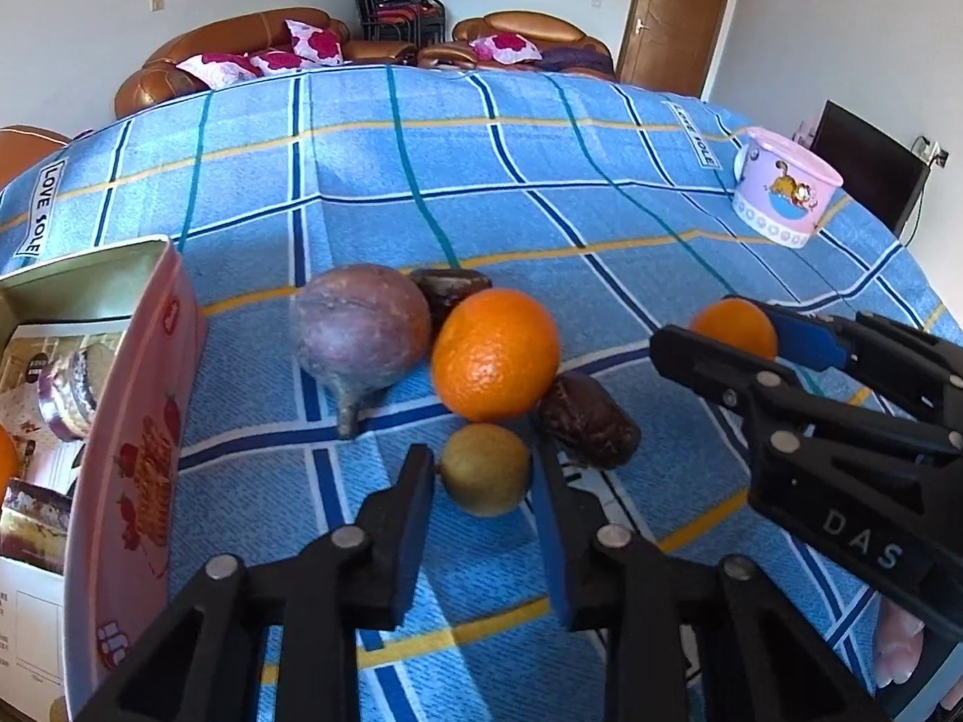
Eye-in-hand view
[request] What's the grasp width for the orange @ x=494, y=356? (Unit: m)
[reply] It measures about 0.039 meters.
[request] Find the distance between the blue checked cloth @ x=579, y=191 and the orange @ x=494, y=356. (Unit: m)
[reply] Roughly 0.206 meters.
